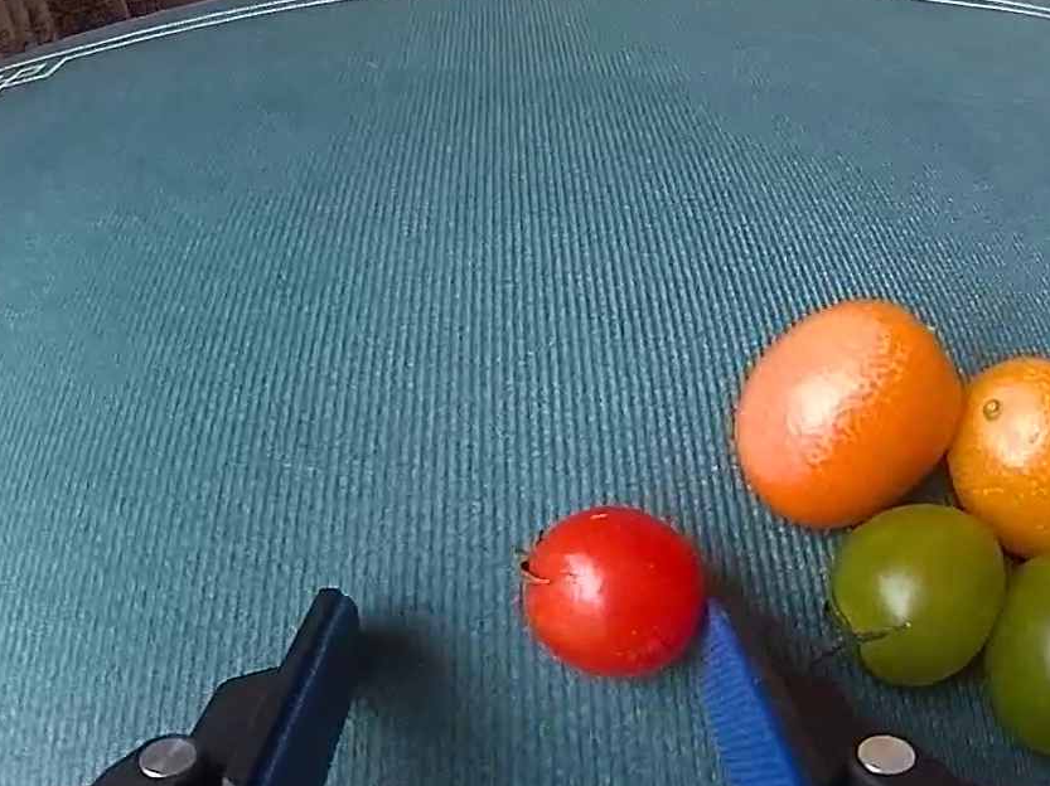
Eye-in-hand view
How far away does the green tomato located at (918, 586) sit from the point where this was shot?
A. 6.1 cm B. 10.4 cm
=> B
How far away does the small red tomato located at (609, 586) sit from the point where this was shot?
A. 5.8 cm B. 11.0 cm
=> B
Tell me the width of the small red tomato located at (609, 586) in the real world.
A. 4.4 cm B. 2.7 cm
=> B
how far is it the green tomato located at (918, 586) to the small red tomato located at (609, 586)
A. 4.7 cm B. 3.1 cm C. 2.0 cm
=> A
